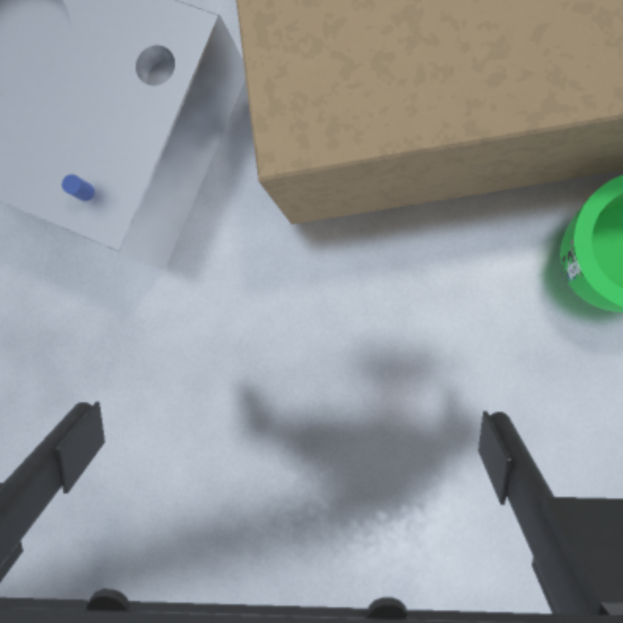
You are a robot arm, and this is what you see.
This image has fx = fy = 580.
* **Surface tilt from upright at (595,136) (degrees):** 0
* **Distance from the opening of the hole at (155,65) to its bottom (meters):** 0.008
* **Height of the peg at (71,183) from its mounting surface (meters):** 0.008
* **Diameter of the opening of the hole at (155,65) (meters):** 0.013
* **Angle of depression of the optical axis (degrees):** 80
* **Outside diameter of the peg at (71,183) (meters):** 0.006
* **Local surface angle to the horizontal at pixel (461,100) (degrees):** 0
